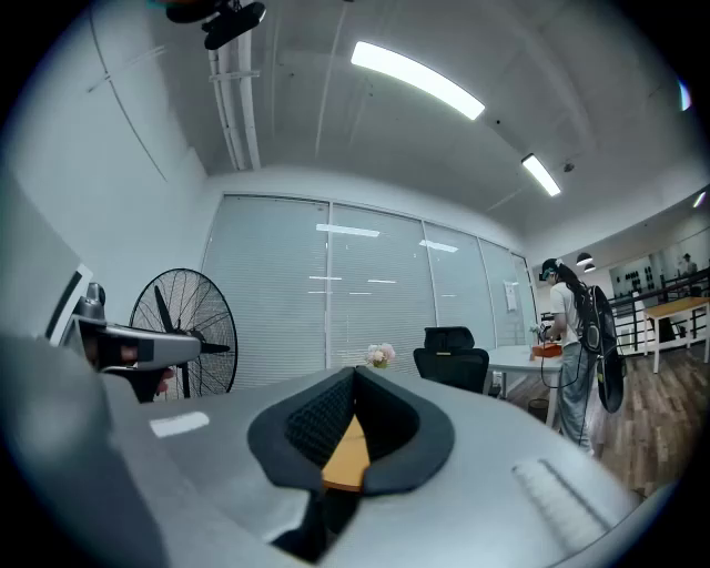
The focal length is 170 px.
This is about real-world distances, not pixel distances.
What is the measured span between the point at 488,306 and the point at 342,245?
216.3cm

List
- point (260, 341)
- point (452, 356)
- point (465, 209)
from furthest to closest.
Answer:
point (465, 209) → point (260, 341) → point (452, 356)

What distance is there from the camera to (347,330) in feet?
4.451

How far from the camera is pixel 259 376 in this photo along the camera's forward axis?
3.524 feet

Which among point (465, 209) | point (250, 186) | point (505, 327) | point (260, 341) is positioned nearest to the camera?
point (260, 341)

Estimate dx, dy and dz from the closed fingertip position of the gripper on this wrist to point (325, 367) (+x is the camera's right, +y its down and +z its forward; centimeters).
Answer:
(-22.0, 61.0, 112.7)

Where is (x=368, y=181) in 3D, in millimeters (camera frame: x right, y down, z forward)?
(177, -1251, 1863)

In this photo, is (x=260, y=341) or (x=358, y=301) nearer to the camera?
(x=260, y=341)

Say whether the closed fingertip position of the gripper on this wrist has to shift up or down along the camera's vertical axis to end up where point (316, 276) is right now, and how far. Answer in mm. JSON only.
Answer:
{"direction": "up", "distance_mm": 112}

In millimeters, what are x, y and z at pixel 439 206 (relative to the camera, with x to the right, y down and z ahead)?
(1233, -1110, 2150)

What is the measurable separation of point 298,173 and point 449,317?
2312mm

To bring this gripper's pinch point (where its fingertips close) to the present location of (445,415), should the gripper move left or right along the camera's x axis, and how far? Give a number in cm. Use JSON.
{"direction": "right", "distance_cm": 4.2}

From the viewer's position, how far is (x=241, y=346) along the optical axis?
1.093m

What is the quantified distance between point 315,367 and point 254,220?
139.1 centimetres

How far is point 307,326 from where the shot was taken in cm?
127.8

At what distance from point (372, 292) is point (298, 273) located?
660 mm

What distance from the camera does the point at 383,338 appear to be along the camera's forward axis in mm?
1423

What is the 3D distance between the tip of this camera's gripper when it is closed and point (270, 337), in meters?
1.296

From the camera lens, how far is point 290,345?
1.204m

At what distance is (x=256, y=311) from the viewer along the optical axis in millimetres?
1193

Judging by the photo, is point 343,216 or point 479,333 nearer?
point 343,216

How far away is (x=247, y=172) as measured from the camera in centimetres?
143.3

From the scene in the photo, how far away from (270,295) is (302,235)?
1.968ft

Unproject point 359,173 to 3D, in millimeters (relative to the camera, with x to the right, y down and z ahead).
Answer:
(69, -1359, 1855)

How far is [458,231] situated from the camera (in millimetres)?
2130

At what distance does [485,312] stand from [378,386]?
8.485 feet

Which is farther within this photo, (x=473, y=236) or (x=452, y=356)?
(x=473, y=236)
